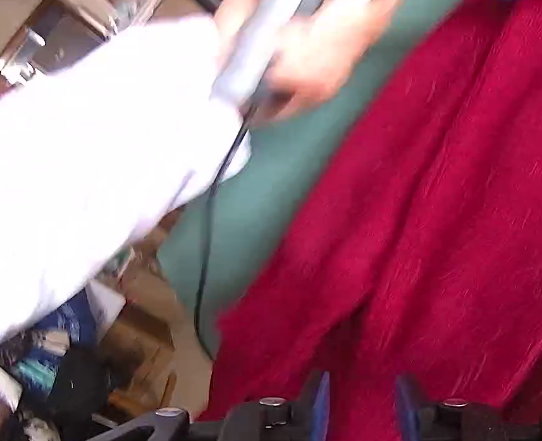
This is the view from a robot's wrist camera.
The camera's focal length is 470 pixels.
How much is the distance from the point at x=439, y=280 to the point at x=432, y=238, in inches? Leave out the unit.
0.8
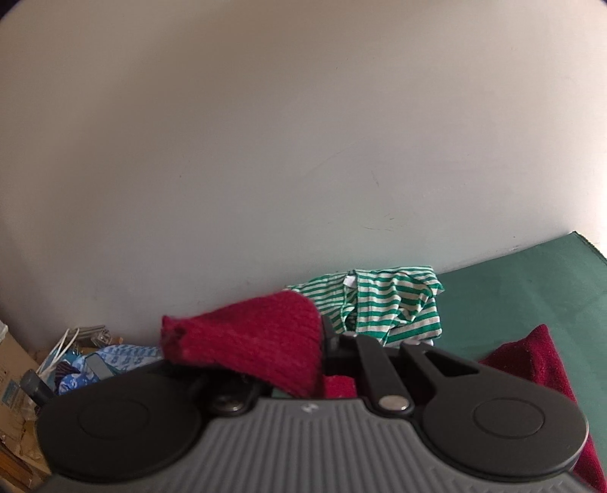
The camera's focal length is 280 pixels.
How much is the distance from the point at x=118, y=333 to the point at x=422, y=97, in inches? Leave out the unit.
41.3
